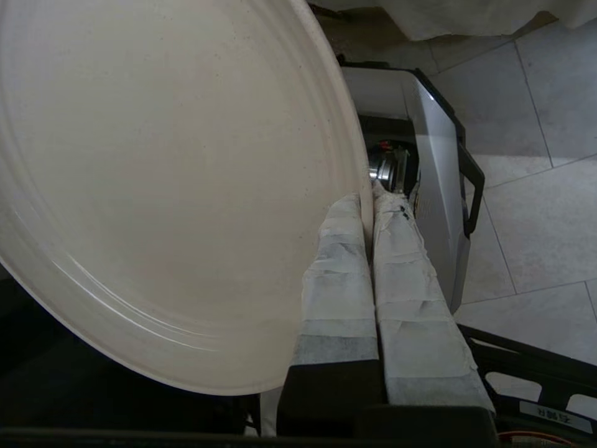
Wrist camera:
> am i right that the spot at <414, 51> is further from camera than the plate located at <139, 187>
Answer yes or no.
yes
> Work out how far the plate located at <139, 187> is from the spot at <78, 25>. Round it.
Somewhere around 7 cm.
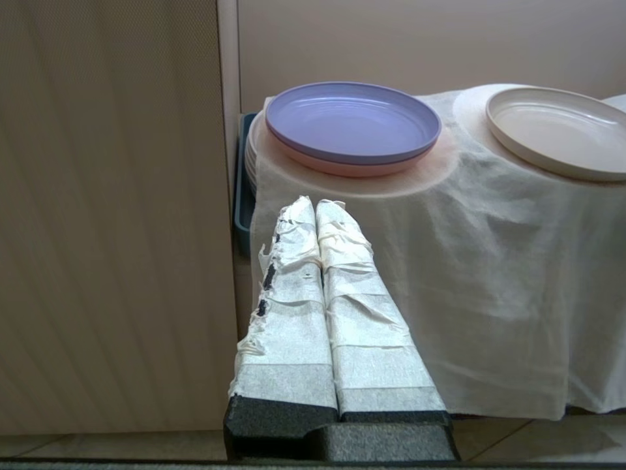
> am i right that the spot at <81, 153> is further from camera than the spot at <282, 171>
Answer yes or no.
no
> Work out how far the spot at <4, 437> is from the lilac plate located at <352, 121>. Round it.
Somewhere around 70 cm.
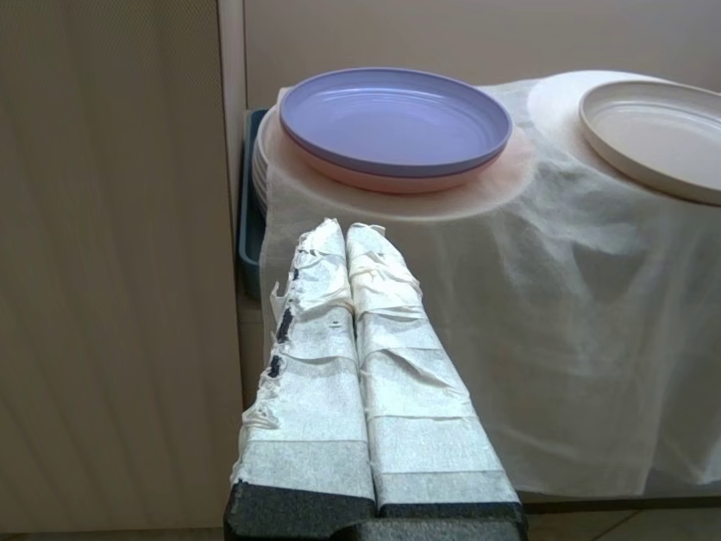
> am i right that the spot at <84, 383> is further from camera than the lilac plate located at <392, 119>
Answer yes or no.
no
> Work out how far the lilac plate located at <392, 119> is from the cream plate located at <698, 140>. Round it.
Somewhere around 28 cm.
